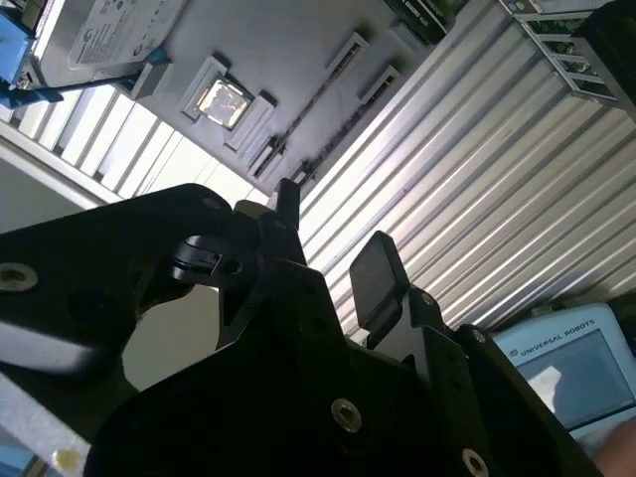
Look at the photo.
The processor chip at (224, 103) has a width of 3.4 centimeters.
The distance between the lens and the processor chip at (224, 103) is 32.5 centimeters.
